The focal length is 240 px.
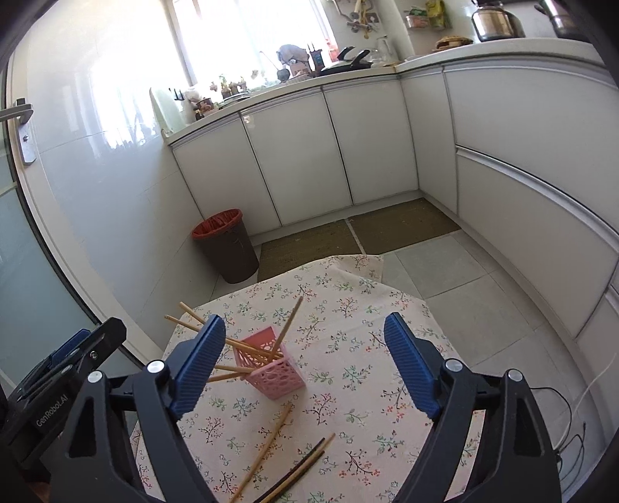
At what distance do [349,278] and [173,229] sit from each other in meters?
0.803

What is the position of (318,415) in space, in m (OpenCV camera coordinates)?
(0.020, 0.246, 0.308)

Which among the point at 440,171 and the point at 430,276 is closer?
the point at 430,276

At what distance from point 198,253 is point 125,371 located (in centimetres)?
76.5

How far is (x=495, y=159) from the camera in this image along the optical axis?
526 mm

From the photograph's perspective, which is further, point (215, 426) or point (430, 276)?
point (430, 276)

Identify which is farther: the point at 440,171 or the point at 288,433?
the point at 440,171

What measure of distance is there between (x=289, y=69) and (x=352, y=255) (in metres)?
1.447

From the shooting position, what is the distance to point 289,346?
1.444 ft

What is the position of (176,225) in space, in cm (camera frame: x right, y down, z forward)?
(-58.1, -13.7, 96.3)

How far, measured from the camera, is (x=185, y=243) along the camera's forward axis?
3.284ft

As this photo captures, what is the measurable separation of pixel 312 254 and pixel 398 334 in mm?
1043

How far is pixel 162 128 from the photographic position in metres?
0.922

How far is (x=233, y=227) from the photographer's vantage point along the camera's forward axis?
100.5cm

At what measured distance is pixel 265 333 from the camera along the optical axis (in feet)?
1.189

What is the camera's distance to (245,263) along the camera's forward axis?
3.671ft

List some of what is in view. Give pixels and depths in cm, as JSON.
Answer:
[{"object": "leaning sticks", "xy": [247, 344], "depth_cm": 35.1}, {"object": "loose chopstick", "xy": [267, 444], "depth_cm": 27.8}, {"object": "holder", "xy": [277, 373], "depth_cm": 31.8}]

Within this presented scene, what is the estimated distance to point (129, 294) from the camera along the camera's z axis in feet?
1.932
